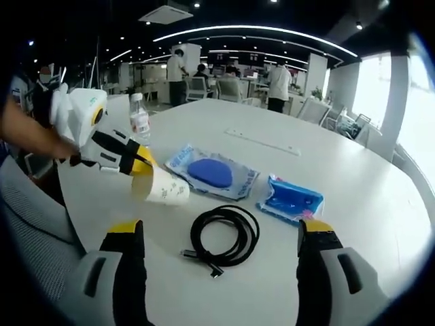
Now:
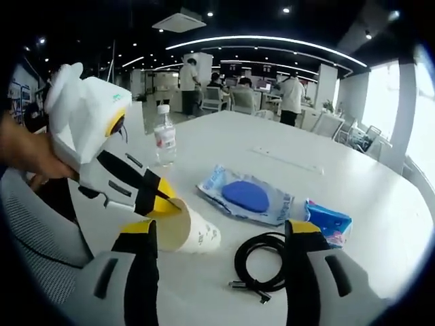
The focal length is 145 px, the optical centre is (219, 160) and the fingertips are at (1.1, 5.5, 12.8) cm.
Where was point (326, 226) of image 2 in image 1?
[294, 204]
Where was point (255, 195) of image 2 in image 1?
[219, 172]
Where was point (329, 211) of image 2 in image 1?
[298, 188]
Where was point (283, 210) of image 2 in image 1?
[245, 185]
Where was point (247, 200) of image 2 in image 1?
[210, 176]
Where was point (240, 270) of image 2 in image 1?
[194, 240]
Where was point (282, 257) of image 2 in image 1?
[239, 231]
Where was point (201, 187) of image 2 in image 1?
[168, 165]
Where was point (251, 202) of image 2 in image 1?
[214, 177]
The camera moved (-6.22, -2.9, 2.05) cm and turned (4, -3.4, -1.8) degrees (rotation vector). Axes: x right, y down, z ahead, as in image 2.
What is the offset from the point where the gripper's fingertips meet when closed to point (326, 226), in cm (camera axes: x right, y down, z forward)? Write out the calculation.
In image 1: (294, 204)
Lens distortion: too large to triangulate
Depth by eye ~ 21.7 cm
Right of the camera ~ 22.4 cm
Down from the camera ~ 13.9 cm
Offset = (right, down, depth) - fingertips = (22.4, 13.9, 21.7) - (1.1, 5.5, 12.8) = (21.3, 8.4, 8.9) cm
Between the fingers? no
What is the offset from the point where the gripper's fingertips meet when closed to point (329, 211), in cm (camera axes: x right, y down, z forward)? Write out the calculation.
In image 1: (298, 188)
Lens distortion: too large to triangulate
Depth by eye ~ 22.4 cm
Right of the camera ~ 23.0 cm
Down from the camera ~ 10.7 cm
Offset = (right, down, depth) - fingertips = (23.0, 10.7, 22.4) - (1.1, 5.5, 12.8) = (21.9, 5.2, 9.6) cm
Between the fingers? no
